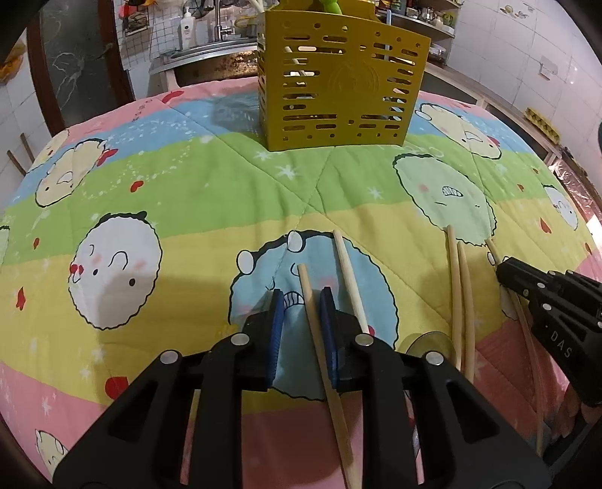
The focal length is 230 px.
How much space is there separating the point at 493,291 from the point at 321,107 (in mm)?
206

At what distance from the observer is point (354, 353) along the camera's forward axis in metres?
0.07

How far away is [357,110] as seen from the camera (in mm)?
186

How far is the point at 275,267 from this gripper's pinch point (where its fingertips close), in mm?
24

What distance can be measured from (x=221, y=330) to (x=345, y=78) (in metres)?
0.20

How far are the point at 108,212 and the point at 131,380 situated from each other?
0.14m

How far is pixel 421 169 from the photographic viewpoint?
19.5 cm

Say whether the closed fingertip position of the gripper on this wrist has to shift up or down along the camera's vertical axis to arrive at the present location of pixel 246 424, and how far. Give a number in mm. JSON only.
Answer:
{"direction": "down", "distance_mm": 53}

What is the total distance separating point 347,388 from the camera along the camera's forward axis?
63mm

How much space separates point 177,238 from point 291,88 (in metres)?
0.14

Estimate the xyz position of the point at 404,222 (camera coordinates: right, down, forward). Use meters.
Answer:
(0.075, -0.013, 0.156)

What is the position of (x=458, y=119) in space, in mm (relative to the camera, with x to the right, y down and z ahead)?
(271, -207, 292)

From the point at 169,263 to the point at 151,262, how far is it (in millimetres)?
15

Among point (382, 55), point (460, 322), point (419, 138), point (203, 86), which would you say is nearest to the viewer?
point (460, 322)

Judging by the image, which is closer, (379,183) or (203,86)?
(379,183)

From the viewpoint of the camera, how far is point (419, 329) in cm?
11.4

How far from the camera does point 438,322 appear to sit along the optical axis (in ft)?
0.38

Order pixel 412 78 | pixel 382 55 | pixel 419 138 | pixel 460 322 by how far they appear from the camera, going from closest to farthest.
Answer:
pixel 460 322 → pixel 382 55 → pixel 412 78 → pixel 419 138

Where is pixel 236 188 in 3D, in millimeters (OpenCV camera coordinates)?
(-49, -38, 167)

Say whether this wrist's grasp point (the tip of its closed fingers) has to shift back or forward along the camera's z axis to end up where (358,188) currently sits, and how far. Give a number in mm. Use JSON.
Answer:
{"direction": "forward", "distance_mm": 41}

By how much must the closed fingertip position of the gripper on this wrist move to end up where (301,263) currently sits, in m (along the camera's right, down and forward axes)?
(0.001, -0.021, 0.004)

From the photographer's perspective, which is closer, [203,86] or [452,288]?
[452,288]

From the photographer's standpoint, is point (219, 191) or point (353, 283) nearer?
point (353, 283)

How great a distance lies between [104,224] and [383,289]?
0.21 m

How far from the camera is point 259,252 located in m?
0.14

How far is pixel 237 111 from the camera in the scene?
23.7cm

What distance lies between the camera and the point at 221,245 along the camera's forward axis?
140 millimetres
